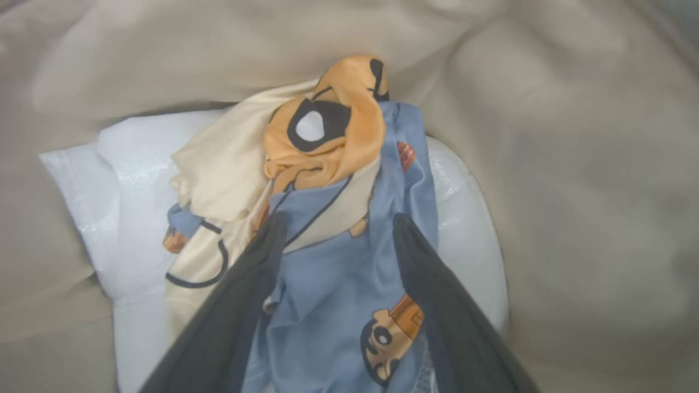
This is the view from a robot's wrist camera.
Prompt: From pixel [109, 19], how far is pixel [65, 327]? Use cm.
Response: 18.7 centimetres

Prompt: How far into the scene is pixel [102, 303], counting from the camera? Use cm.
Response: 17.9 centimetres

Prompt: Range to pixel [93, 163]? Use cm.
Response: 15.1 centimetres

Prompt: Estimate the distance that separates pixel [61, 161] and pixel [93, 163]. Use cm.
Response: 1.6 centimetres

